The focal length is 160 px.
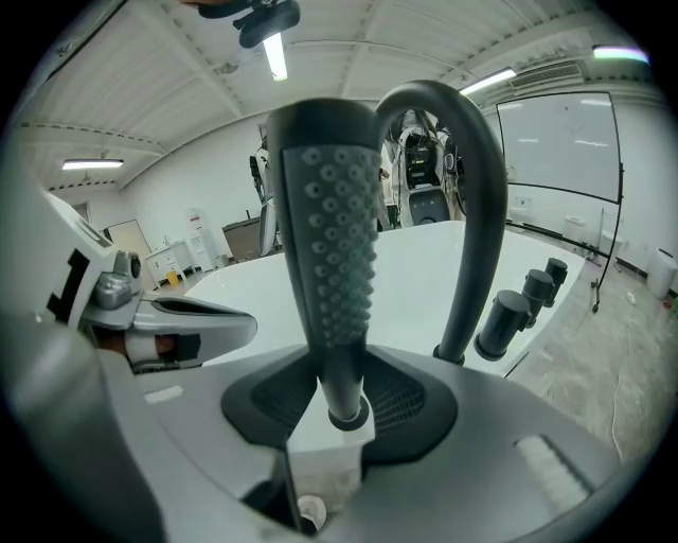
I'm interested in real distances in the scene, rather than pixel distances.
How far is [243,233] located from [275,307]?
2184 millimetres

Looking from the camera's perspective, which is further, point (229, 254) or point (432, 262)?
point (229, 254)

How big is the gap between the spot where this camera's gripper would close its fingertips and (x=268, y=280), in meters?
0.69

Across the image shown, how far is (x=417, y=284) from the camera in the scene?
31.87 inches

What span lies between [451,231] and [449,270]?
8.60 inches

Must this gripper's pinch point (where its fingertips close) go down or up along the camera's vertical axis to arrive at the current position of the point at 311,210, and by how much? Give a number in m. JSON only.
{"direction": "up", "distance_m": 0.073}

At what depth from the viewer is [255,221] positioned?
230.2cm

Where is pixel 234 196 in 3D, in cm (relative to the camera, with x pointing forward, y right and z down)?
(248.3, -196.3, -132.8)

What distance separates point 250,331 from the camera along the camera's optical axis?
122 millimetres

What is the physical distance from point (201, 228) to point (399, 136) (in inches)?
135.25

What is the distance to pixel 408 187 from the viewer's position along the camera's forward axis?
0.97m

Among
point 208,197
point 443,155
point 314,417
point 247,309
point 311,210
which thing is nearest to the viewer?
point 311,210

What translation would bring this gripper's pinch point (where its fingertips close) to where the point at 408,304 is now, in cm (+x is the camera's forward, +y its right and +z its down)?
(70.9, 36.3, 13.8)

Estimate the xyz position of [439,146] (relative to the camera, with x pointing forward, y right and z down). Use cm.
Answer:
(80.7, 63.7, -80.1)

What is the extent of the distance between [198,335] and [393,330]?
80.2cm

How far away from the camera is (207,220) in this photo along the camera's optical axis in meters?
2.50

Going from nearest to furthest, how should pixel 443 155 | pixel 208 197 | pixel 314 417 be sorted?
pixel 314 417 < pixel 443 155 < pixel 208 197

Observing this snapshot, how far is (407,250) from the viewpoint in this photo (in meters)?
0.78

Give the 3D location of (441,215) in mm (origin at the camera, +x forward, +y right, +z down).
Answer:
(1020, 714, -384)

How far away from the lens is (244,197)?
252.8cm

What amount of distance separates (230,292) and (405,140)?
1.31 metres

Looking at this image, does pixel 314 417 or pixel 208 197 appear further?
pixel 208 197

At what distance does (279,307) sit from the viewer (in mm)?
737

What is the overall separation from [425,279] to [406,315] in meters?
0.22

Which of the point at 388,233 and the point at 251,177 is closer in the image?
the point at 388,233

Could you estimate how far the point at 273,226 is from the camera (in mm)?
1125

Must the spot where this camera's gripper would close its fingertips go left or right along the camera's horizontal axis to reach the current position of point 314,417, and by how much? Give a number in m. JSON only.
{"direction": "left", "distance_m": 0.056}
